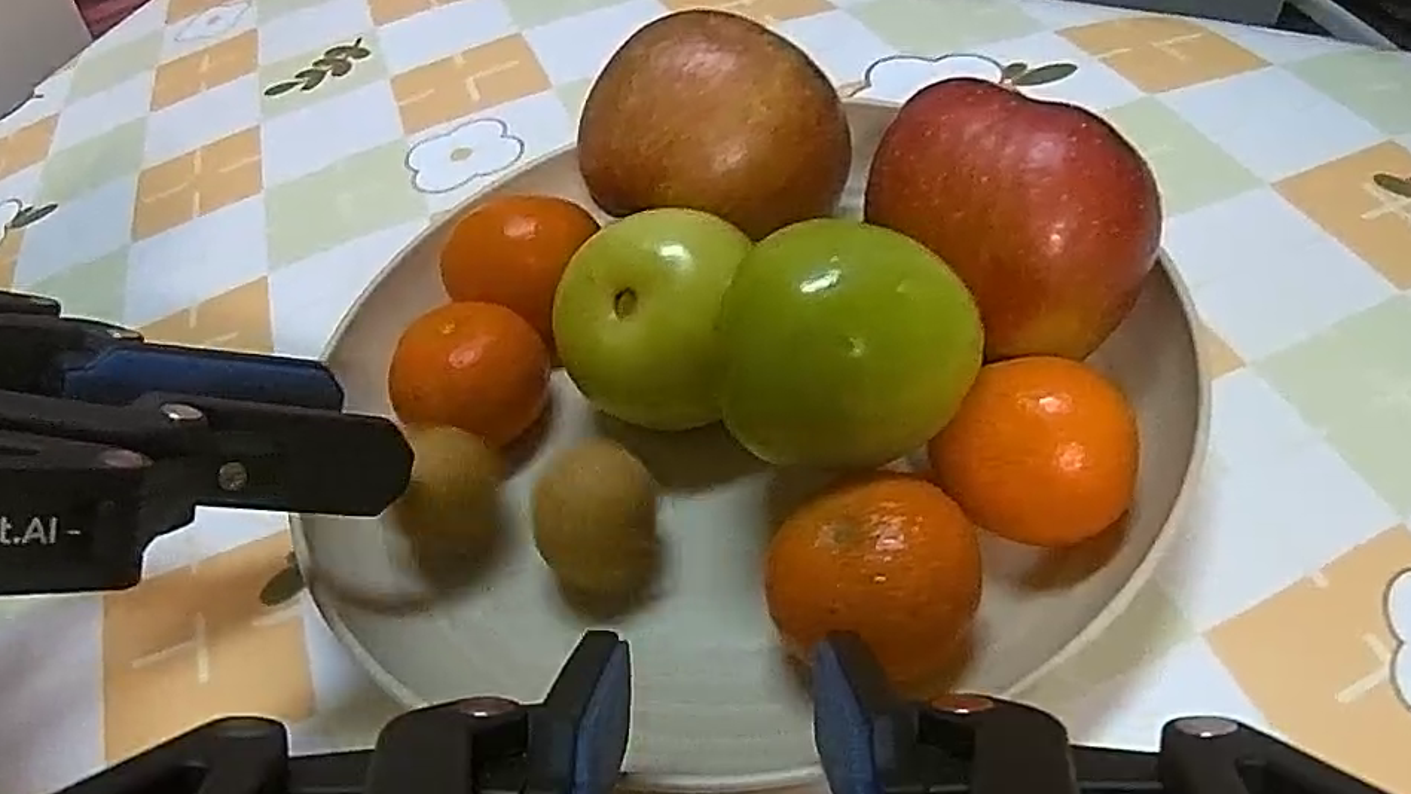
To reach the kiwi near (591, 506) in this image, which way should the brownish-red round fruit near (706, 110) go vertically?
Down.
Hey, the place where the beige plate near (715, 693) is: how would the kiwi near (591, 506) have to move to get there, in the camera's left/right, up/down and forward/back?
2.3 cm to the right, 3.4 cm down, 0.7 cm back.
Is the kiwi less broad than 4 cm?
Yes.
